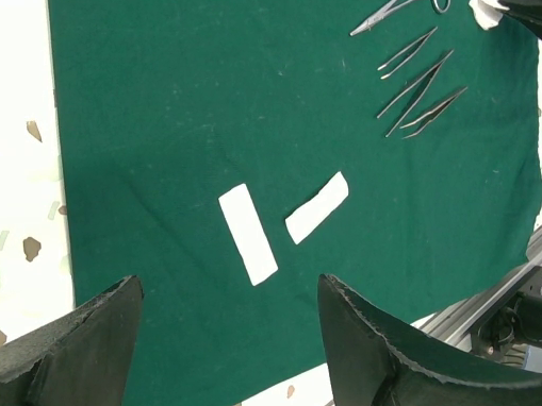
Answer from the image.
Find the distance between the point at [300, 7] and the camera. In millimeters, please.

308 millimetres

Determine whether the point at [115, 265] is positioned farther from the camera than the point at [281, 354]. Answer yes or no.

no

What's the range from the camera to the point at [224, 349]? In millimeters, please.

282 millimetres

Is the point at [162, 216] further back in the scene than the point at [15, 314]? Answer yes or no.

yes

